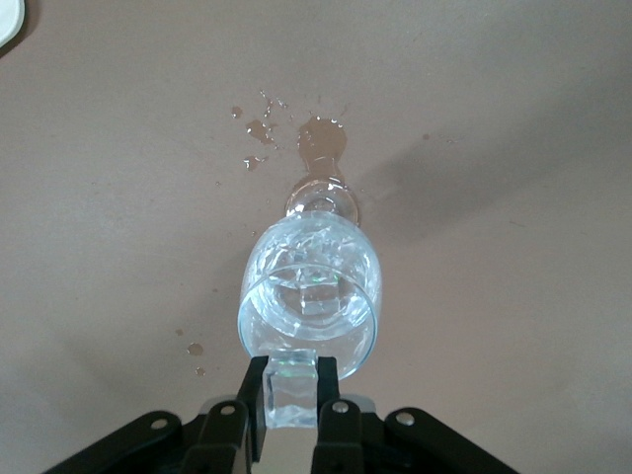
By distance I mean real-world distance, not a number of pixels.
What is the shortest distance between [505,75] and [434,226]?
138 mm

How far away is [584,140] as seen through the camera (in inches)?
12.78

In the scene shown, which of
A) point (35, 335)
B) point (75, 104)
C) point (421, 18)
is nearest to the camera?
point (421, 18)

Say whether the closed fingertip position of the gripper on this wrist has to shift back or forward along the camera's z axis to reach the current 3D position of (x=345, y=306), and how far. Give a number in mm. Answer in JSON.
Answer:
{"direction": "forward", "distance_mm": 33}

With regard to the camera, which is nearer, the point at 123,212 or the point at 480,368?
the point at 123,212

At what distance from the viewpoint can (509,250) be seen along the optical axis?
0.36 metres

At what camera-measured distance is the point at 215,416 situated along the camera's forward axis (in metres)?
0.11

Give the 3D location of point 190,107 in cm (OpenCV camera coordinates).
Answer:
(-11.2, -11.5, 33.2)

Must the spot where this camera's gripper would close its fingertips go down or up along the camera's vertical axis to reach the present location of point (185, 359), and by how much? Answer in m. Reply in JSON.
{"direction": "down", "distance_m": 0.074}

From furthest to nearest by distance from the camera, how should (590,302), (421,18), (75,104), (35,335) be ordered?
(35,335)
(590,302)
(75,104)
(421,18)

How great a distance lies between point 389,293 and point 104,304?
0.979 ft

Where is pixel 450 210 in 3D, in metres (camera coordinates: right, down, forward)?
(0.122, -0.025, 0.350)

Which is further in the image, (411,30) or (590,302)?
(590,302)

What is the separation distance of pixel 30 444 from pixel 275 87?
0.52 metres

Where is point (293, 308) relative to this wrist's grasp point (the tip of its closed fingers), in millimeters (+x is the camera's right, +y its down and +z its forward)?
(-2, -24, 34)

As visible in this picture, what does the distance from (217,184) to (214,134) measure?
4.4 centimetres

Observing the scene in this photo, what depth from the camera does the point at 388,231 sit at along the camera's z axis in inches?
14.15

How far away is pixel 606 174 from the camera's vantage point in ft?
1.09

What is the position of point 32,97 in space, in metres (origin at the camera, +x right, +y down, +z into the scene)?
(-0.254, -0.125, 0.336)

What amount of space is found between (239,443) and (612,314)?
1.365 feet

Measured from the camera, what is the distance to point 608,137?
32.3 centimetres

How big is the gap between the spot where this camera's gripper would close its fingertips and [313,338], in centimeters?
3.4

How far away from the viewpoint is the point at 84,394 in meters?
0.44

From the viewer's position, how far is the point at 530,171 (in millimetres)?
335

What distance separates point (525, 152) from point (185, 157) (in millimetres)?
302

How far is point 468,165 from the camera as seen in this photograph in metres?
0.34

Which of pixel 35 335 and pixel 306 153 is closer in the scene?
pixel 306 153
